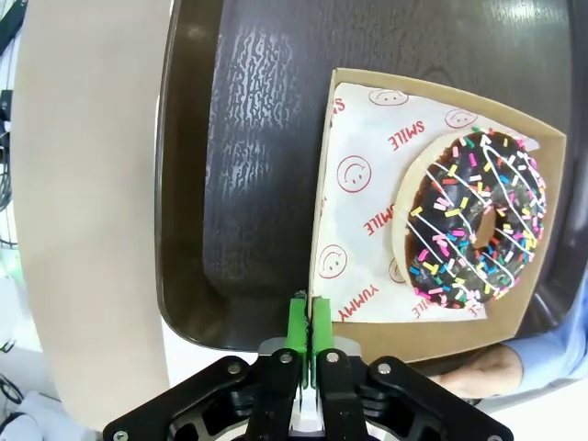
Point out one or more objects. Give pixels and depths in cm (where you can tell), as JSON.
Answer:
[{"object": "sprinkled chocolate donut", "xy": [472, 225], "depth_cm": 16.2}, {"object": "brown paper box", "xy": [358, 184], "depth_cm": 18.3}, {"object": "dark tray", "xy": [248, 139]}]

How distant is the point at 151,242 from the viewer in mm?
382

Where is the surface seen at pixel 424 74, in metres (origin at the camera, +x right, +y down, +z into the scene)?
(0.081, -0.096, 0.182)

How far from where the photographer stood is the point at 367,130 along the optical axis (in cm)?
17.5

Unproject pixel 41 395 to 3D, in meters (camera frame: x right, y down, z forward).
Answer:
(-1.564, 1.032, 1.429)

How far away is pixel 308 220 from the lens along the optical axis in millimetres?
200

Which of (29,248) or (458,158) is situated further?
(29,248)

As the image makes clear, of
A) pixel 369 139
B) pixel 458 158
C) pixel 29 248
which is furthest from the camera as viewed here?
pixel 29 248

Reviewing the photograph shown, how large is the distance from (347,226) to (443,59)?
0.416 ft

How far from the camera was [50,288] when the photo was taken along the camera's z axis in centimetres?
38.5

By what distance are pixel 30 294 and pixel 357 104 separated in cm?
51.2

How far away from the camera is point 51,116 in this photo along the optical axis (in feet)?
1.07

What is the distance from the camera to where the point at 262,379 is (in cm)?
9.4

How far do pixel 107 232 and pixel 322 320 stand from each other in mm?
351

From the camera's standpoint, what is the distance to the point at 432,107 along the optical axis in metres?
0.17

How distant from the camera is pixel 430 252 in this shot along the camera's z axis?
0.547ft

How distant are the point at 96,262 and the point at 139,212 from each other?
0.321 feet

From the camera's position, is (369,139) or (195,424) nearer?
(195,424)
